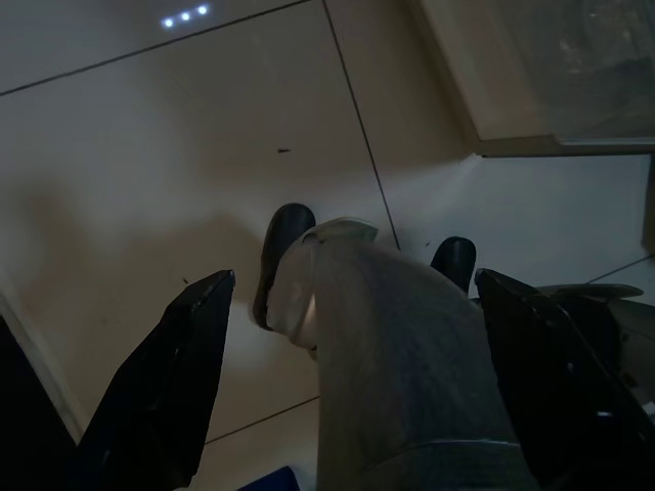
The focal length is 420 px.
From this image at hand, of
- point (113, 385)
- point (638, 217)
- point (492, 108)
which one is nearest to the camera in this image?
point (113, 385)

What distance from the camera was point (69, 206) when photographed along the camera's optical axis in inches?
22.84

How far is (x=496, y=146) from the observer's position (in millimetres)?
581

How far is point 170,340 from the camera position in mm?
80

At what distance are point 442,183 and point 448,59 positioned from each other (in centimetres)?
18.4

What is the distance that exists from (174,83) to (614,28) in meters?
0.515

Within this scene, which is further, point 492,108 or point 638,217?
point 638,217

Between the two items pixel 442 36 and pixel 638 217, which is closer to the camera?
pixel 442 36

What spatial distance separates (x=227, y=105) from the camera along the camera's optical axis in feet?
1.948

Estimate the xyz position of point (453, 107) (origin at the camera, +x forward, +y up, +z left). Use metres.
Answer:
(0.637, 0.205, -0.191)

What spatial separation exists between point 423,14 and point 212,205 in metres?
0.406

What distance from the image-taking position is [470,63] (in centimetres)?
52.6

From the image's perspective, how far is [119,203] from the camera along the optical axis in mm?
590

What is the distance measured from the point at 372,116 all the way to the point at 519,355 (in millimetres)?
577

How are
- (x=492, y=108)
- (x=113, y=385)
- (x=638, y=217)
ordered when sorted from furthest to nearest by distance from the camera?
(x=638, y=217) → (x=492, y=108) → (x=113, y=385)

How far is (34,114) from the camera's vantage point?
1.832 ft

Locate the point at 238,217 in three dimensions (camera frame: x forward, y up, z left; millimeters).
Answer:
(620, 36, 136)

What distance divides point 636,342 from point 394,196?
38.3 cm

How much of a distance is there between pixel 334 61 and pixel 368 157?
14.6 centimetres

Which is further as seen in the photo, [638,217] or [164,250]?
[638,217]

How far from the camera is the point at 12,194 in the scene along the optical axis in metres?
0.567

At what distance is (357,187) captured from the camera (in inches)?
25.30

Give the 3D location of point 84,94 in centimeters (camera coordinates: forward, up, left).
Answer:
(56.5, 20.1, 33.6)
